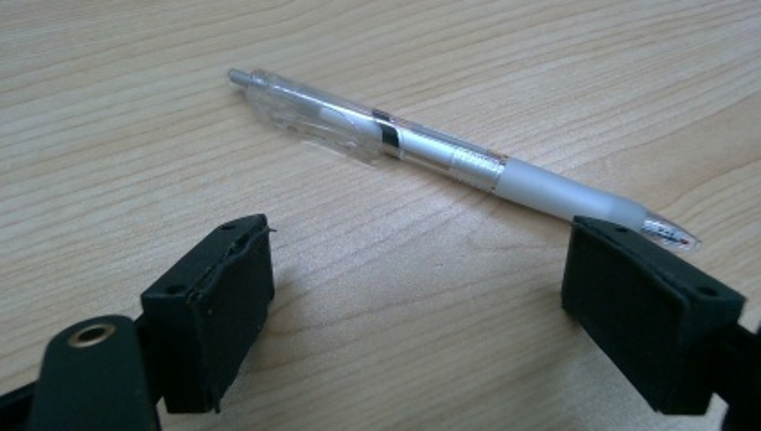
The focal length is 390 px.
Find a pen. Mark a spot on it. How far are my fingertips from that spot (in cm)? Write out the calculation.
Where the fingertips would meet: pixel (416, 238), depth ≈ 11.2 cm
Pen: pixel (350, 126), depth ≈ 12.7 cm
Forward = object depth - fingertip depth = 12.7 - 11.2 = 1.5 cm
Right of the fingertips ≈ -2.0 cm
Down from the fingertips ≈ -3.5 cm
Total distance = √(forward² + right² + down²) = √(1.5² + (-2.0)² + (-3.5)²) = 4.3 cm
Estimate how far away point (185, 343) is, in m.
0.06
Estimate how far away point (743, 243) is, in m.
0.11
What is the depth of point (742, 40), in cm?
15.2
